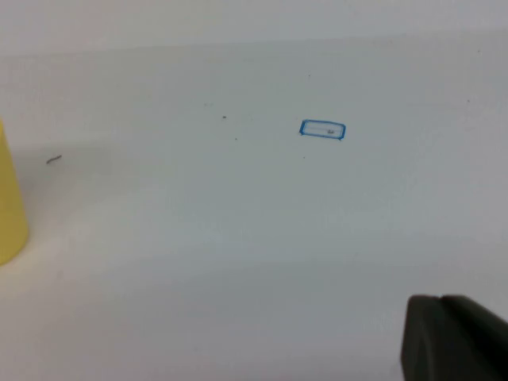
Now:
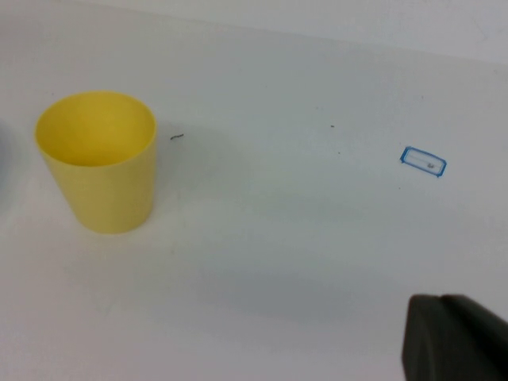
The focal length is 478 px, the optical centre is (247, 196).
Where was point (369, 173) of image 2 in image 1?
[270, 151]
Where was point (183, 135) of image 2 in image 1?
[61, 156]
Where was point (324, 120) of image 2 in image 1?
[214, 113]
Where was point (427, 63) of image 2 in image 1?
[307, 47]
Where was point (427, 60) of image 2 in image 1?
[307, 44]
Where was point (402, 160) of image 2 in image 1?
[302, 132]
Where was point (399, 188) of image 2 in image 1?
[303, 158]
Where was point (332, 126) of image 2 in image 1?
[223, 117]
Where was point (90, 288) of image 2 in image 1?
out of view
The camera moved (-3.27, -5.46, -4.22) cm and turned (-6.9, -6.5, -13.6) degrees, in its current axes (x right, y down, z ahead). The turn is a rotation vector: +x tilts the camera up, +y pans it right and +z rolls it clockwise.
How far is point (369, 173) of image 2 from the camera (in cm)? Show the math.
In image 1: (270, 151)
Lens distortion: small
Without the rotation = (270, 151) rotated by (6.9, 6.5, 13.6) degrees = (343, 105)
Shift in y = 105 - 173 = -68 px
Pixels from centre = 105 - 196 = -91 px
Depth = (focal length · move down - pixels from centre · move ahead) / shift = (478 · (-5.46) - (-91) · (-4.22)) / (-68) = (-2609.88 - 384.02) / (-68) = -2993.9 / (-68) = 44.0 cm
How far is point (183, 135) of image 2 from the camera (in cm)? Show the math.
In image 1: (61, 156)
Lens distortion: small
Without the rotation = (61, 156) rotated by (6.9, 6.5, 13.6) degrees = (138, 64)
Shift in y = 64 - 135 = -71 px
Pixels from centre = 64 - 196 = -132 px
Depth = (focal length · move down - pixels from centre · move ahead) / shift = (478 · (-5.46) - (-132) · (-4.22)) / (-71) = (-2609.88 - 557.04) / (-71) = -3166.92 / (-71) = 44.6 cm
